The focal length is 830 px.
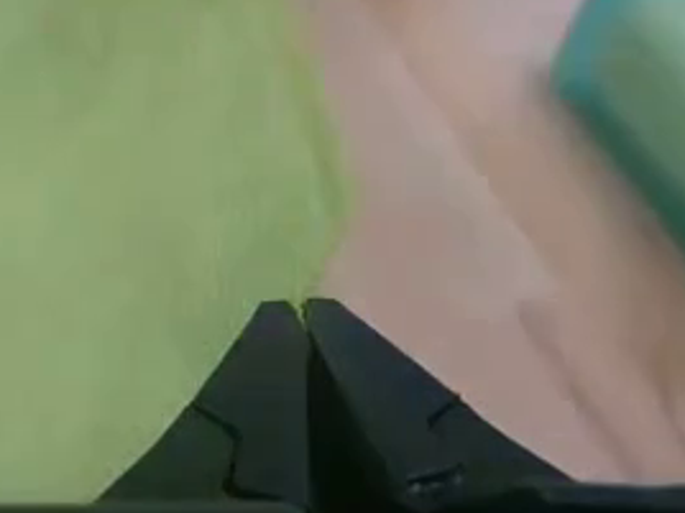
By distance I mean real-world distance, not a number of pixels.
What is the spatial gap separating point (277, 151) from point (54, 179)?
0.229ft

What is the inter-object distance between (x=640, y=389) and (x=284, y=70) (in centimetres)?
14.6

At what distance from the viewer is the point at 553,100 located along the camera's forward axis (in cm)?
32.1

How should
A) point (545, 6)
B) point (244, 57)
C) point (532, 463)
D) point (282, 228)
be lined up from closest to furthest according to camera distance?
point (532, 463) → point (282, 228) → point (244, 57) → point (545, 6)

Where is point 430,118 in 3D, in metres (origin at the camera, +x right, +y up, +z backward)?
(0.029, 0.048, -0.293)

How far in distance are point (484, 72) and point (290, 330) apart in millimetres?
241

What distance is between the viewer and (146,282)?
0.711 ft

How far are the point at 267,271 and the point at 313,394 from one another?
14.9cm

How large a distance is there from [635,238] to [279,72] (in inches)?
5.10

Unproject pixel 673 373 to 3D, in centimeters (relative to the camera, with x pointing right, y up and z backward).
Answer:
(9.5, -3.4, -26.6)

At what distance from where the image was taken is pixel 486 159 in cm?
29.1

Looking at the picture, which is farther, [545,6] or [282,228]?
[545,6]

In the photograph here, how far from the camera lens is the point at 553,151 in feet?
0.997

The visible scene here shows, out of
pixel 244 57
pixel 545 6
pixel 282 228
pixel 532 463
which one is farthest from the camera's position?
pixel 545 6

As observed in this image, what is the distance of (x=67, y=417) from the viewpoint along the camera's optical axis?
191 mm

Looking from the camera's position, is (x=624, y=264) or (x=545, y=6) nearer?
(x=624, y=264)

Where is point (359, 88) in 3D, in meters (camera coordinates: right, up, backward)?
(0.005, 0.058, -0.289)

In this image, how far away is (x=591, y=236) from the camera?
28.7 cm

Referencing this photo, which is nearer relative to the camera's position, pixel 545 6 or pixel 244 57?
pixel 244 57

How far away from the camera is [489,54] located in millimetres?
323

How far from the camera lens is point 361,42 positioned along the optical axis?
0.991 ft

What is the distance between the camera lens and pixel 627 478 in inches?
9.44

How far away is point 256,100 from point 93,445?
12.5cm
